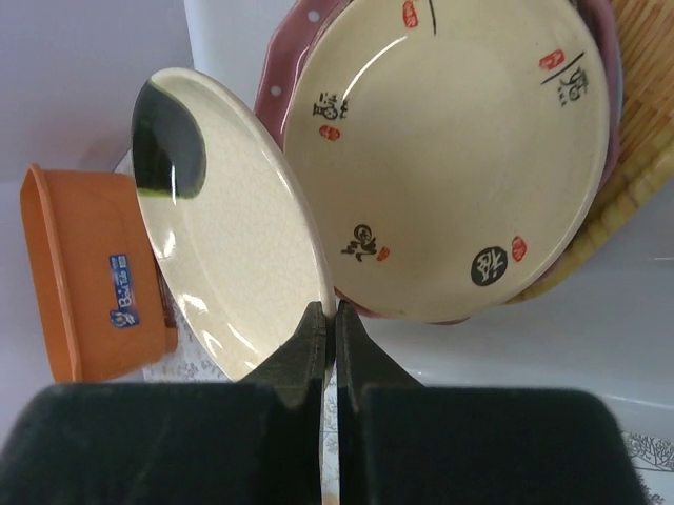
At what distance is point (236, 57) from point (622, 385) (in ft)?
1.082

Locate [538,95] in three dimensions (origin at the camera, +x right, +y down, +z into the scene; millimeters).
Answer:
(76, -61, 154)

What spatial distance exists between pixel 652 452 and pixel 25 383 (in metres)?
0.991

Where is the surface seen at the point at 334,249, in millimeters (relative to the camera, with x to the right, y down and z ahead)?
(-2, -4, 217)

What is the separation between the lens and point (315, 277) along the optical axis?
0.412ft

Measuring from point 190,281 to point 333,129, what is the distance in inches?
4.32

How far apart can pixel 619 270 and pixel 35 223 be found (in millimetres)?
929

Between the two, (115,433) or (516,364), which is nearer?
(115,433)

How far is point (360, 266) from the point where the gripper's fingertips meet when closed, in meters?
0.065

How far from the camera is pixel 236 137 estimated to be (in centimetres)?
14.9

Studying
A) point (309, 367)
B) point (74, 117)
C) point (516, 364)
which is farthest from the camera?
point (74, 117)

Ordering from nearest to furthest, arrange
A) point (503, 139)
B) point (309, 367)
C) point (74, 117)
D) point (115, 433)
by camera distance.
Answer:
point (115, 433) < point (309, 367) < point (503, 139) < point (74, 117)

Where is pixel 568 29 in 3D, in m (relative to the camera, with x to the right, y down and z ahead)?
(0.079, -0.078, 0.140)

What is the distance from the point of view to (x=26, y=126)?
645 millimetres

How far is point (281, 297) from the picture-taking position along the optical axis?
167 mm

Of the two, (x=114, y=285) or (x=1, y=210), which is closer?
(x=114, y=285)

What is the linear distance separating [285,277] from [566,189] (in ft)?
0.354

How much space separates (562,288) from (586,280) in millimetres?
15

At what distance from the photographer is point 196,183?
0.604ft

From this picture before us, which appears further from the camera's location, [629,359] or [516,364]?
[516,364]

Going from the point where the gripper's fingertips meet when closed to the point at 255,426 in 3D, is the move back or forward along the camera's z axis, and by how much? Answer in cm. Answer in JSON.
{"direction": "back", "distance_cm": 11.5}

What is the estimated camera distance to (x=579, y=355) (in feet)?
0.842

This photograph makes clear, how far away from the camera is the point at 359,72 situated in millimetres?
207

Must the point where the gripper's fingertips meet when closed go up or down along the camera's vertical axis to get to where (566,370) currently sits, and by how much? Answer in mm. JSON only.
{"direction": "down", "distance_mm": 54}

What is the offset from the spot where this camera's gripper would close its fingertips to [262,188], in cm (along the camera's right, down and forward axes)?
(-2.6, -4.4, 0.2)

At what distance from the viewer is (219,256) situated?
0.631 ft

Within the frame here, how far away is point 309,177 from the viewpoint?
0.227 meters
